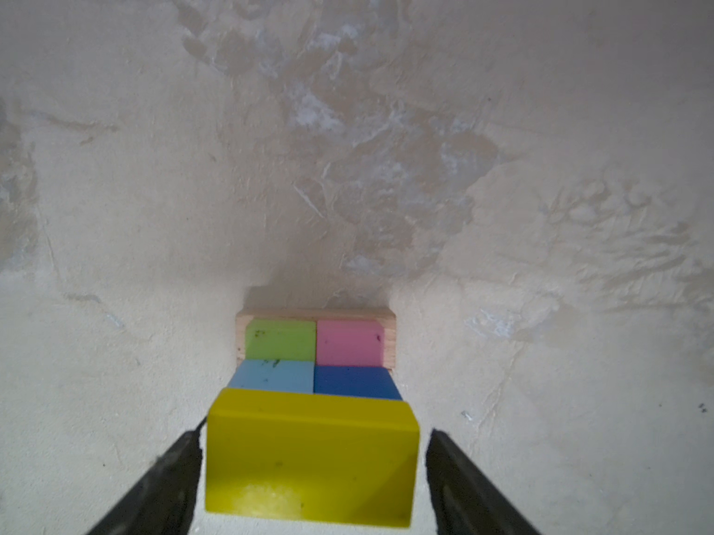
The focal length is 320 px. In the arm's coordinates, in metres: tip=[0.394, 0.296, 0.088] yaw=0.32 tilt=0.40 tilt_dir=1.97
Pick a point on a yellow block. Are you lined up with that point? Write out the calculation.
Yellow block: pixel (308, 457)
Spot straight below the gripper: (311, 455)
Error right in the picture ≈ 0.000 m
Error up in the picture ≈ 0.002 m
Picture right, in the arm's axes = (cos(yaw), sin(yaw)) = (cos(0.32), sin(0.32)) = (0.949, 0.315)
Picture up, in the arm's axes = (-sin(yaw), cos(yaw)) = (-0.315, 0.949)
Move = error right × picture right + error up × picture up = 0.000 × (0.949, 0.315) + 0.002 × (-0.315, 0.949) = (-0.001, 0.002) m
New position = tip + move = (0.394, 0.296) + (-0.001, 0.002) = (0.393, 0.298) m
Length of the move = √((-0.001)² + 0.002²) = 0.002 m
Lined up (within 0.02 m)? 0.002 < 0.02, so yes
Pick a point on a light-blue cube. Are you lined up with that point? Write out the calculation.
Light-blue cube: pixel (277, 375)
Spot straight below the gripper: (311, 455)
Error right in the picture ≈ -0.013 m
Error up in the picture ≈ 0.014 m
Picture right, in the arm's axes = (cos(yaw), sin(yaw)) = (cos(0.32), sin(0.32)) = (0.949, 0.315)
Picture up, in the arm's axes = (-sin(yaw), cos(yaw)) = (-0.315, 0.949)
Move = error right × picture right + error up × picture up = -0.013 × (0.949, 0.315) + 0.014 × (-0.315, 0.949) = (-0.017, 0.009) m
New position = tip + move = (0.394, 0.296) + (-0.017, 0.009) = (0.377, 0.305) m
Length of the move = √((-0.017)² + 0.009²) = 0.019 m
Lined up (within 0.02 m)? 0.019 < 0.02, so yes
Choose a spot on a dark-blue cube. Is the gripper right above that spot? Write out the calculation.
Dark-blue cube: pixel (336, 381)
Spot straight below the gripper: (311, 455)
Error right in the picture ≈ 0.008 m
Error up in the picture ≈ 0.012 m
Picture right, in the arm's axes = (cos(yaw), sin(yaw)) = (cos(0.32), sin(0.32)) = (0.949, 0.315)
Picture up, in the arm's axes = (-sin(yaw), cos(yaw)) = (-0.315, 0.949)
Move = error right × picture right + error up × picture up = 0.008 × (0.949, 0.315) + 0.012 × (-0.315, 0.949) = (0.004, 0.014) m
New position = tip + move = (0.394, 0.296) + (0.004, 0.014) = (0.398, 0.310) m
Length of the move = √(0.004² + 0.014²) = 0.015 m
Lined up (within 0.02 m)? 0.015 < 0.02, so yes
